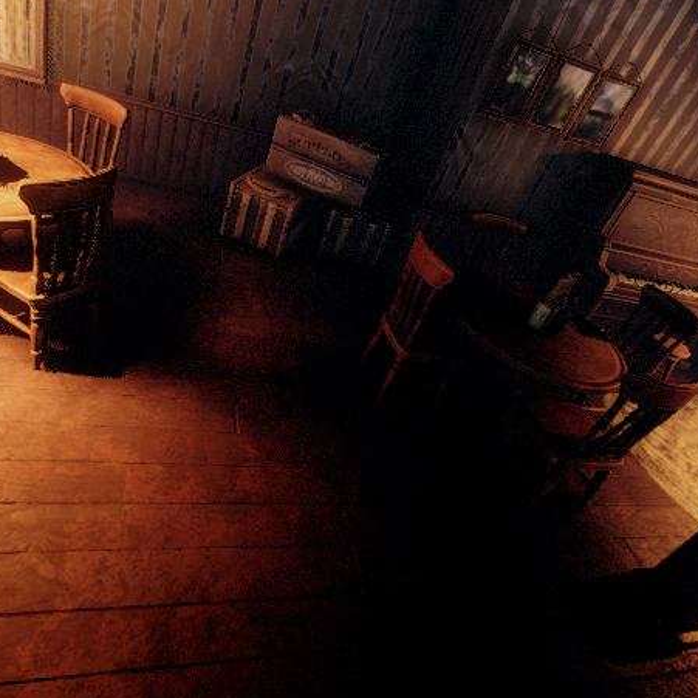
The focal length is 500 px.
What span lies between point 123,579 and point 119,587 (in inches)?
1.4

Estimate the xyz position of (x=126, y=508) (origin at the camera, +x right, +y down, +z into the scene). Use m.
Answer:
(-1.12, 0.79, 2.46)

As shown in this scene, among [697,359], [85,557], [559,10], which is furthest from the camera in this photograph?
[697,359]

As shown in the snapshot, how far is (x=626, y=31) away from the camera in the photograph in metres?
4.48

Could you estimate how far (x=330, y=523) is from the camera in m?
2.83

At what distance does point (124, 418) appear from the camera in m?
2.86

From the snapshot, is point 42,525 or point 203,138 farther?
point 203,138

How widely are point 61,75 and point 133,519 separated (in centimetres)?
452

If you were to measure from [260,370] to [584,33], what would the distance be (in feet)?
13.5

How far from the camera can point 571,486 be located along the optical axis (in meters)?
3.82

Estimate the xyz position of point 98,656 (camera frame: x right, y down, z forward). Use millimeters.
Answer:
(-995, 1202, 1979)

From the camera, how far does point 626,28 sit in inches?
176

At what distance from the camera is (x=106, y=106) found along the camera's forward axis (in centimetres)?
350

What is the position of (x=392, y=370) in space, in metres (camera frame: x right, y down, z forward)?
(0.29, 0.14, 3.58)

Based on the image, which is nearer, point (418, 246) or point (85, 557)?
point (85, 557)

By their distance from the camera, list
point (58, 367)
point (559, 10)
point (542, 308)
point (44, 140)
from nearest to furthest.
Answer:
1. point (58, 367)
2. point (542, 308)
3. point (559, 10)
4. point (44, 140)

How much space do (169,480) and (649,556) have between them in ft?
10.3

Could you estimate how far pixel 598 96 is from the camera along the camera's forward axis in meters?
4.78

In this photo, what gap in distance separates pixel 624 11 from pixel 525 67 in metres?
0.96

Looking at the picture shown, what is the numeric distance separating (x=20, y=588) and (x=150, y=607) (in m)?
0.53

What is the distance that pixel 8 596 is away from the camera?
79.0 inches

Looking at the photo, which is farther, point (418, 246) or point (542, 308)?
point (542, 308)

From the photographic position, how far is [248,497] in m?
2.76
